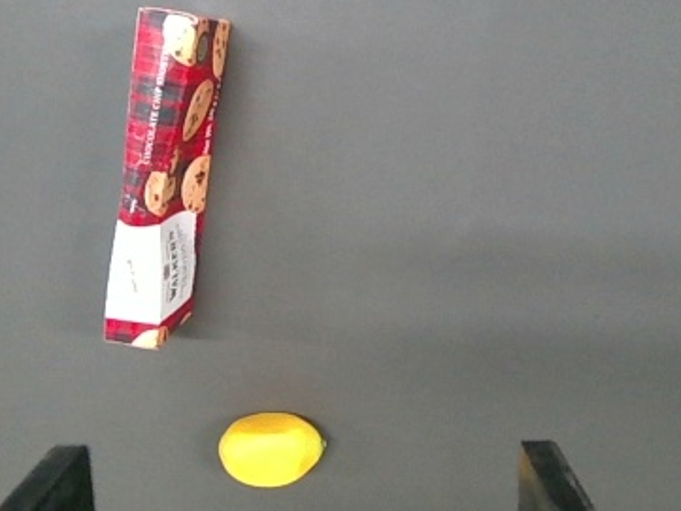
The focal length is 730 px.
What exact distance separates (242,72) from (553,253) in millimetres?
280

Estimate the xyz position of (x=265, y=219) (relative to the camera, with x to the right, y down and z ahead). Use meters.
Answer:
(-0.058, -0.029, 0.572)

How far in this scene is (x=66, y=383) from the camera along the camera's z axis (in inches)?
23.80

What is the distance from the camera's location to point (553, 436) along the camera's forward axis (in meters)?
0.654

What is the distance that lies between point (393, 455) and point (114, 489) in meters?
0.243

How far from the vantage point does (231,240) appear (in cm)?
57.7

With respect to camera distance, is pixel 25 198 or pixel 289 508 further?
pixel 289 508

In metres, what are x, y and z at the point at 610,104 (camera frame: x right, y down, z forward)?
(0.205, -0.115, 0.546)

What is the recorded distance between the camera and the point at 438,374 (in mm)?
605

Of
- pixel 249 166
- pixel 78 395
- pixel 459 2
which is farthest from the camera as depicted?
pixel 78 395

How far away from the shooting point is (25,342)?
0.595 metres

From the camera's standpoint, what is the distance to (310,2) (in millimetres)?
526

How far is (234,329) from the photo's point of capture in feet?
1.954

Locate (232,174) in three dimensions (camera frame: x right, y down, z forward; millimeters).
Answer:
(-82, -63, 562)

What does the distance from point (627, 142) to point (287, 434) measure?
34.8cm

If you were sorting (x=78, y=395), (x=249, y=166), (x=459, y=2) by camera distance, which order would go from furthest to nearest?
(x=78, y=395) → (x=249, y=166) → (x=459, y=2)

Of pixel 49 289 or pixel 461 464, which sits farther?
pixel 461 464

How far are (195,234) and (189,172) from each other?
0.060m

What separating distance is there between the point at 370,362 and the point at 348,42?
0.255 m

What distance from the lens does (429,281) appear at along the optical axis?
0.584m

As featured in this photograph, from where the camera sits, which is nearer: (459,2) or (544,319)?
(459,2)

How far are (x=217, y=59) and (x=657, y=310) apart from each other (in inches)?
15.63

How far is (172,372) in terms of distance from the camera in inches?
23.75
